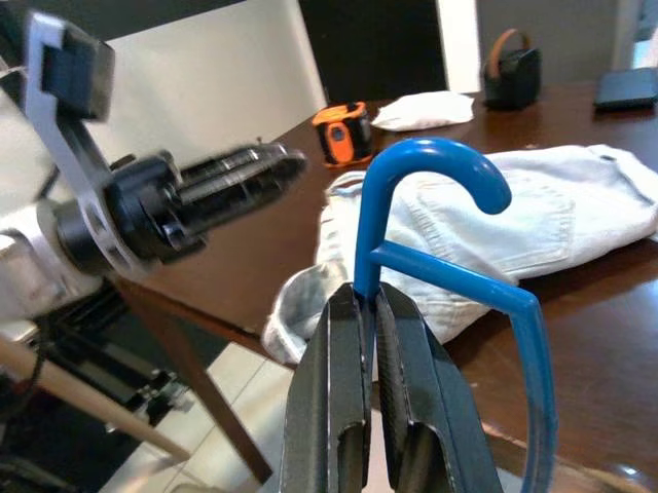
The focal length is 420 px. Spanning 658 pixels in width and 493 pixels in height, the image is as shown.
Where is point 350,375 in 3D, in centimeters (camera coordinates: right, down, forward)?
(0.3, 2.5, 7.4)

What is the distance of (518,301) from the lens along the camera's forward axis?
0.088 m

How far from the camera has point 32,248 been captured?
0.220 meters

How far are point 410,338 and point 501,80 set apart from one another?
674mm

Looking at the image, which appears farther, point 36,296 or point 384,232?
point 36,296

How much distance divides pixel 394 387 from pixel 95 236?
0.655 ft

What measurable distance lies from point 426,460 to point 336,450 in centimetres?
1.5

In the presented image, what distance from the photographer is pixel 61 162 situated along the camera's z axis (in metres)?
0.197

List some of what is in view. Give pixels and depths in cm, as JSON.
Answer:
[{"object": "hook", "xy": [438, 169], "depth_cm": 8.3}]

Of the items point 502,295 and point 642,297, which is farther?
point 642,297

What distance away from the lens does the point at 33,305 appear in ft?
0.753

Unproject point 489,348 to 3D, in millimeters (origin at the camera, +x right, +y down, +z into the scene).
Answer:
(109, 75, 280)

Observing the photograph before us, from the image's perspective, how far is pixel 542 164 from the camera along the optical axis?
14.92 inches

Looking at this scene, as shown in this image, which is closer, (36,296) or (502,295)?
(502,295)

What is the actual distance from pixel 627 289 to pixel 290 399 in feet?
1.013

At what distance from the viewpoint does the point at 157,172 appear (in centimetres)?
20.9

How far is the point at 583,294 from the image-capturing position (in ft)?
0.973

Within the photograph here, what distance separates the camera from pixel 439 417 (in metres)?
0.067
